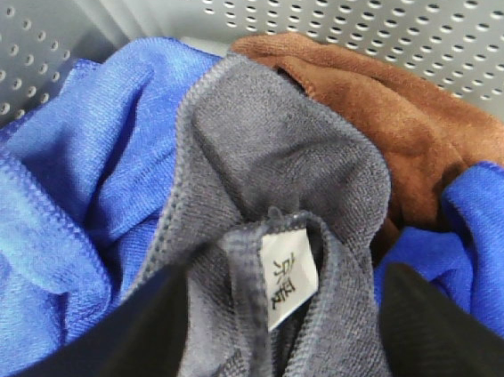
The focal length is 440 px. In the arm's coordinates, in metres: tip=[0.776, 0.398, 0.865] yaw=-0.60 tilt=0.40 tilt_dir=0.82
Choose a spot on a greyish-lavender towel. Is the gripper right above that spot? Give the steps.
Greyish-lavender towel: pixel (270, 162)
Spot straight below the gripper: (278, 284)
Gap right in the picture ≈ -0.001 m
Gap up in the picture ≈ 0.040 m
Picture right, in the arm's axes = (cos(yaw), sin(yaw)) = (cos(-0.60), sin(-0.60)) = (0.825, -0.565)
Picture up, in the arm's axes = (-sin(yaw), cos(yaw)) = (0.565, 0.825)
Move = gap right × picture right + gap up × picture up = -0.001 × (0.825, -0.565) + 0.040 × (0.565, 0.825) = (0.022, 0.034) m
Goal = tip + move = (0.776, 0.398) + (0.022, 0.034) = (0.798, 0.432) m
Length of the move = √(0.022² + 0.034²) = 0.040 m
Lined up (within 0.02 m)? 0.040 ≥ 0.02, so no
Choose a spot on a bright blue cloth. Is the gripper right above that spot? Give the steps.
Bright blue cloth: pixel (499, 266)
Spot straight below the gripper: (278, 284)
Gap right in the picture ≈ 0.086 m
Gap up in the picture ≈ 0.002 m
Picture right, in the arm's axes = (cos(yaw), sin(yaw)) = (cos(-0.60), sin(-0.60)) = (0.825, -0.565)
Picture up, in the arm's axes = (-sin(yaw), cos(yaw)) = (0.565, 0.825)
Move = gap right × picture right + gap up × picture up = 0.086 × (0.825, -0.565) + 0.002 × (0.565, 0.825) = (0.072, -0.047) m
Goal = tip + move = (0.776, 0.398) + (0.072, -0.047) = (0.848, 0.351) m
Length of the move = √(0.072² + (-0.047)²) = 0.086 m
Lined up (within 0.02 m)? 0.086 ≥ 0.02, so no
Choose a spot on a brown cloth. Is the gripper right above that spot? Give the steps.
Brown cloth: pixel (430, 135)
Spot straight below the gripper: (278, 284)
Gap right in the picture ≈ 0.079 m
Gap up in the picture ≈ 0.058 m
Picture right, in the arm's axes = (cos(yaw), sin(yaw)) = (cos(-0.60), sin(-0.60)) = (0.825, -0.565)
Picture up, in the arm's axes = (-sin(yaw), cos(yaw)) = (0.565, 0.825)
Move = gap right × picture right + gap up × picture up = 0.079 × (0.825, -0.565) + 0.058 × (0.565, 0.825) = (0.098, 0.003) m
Goal = tip + move = (0.776, 0.398) + (0.098, 0.003) = (0.874, 0.401) m
Length of the move = √(0.098² + 0.003²) = 0.098 m
Lined up (within 0.02 m)? 0.098 ≥ 0.02, so no
